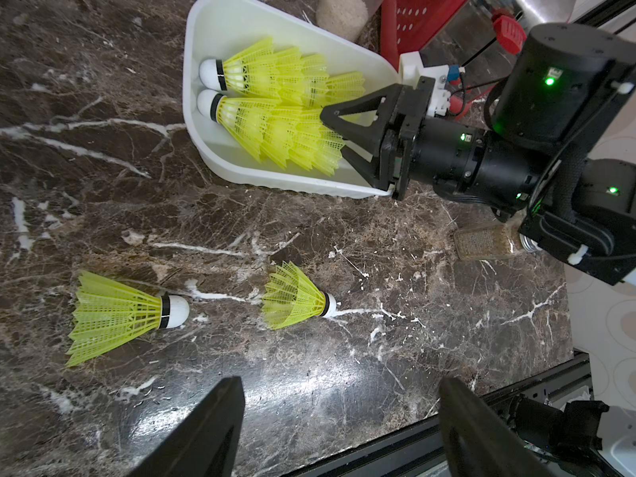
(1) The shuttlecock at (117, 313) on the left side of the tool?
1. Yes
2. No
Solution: 1.
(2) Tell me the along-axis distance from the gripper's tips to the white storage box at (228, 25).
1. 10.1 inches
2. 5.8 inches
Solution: 1.
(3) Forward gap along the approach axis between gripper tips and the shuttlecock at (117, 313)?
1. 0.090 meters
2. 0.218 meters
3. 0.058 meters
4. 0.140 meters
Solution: 1.
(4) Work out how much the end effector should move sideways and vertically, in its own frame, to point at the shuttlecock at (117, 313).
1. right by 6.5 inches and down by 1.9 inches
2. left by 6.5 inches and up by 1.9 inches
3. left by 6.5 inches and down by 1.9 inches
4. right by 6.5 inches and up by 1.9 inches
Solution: 3.
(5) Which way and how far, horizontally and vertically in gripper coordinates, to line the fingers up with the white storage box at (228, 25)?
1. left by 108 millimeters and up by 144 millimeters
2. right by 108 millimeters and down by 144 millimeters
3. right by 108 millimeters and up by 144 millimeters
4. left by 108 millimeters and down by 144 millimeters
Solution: 1.
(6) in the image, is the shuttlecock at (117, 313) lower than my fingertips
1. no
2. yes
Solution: 1.
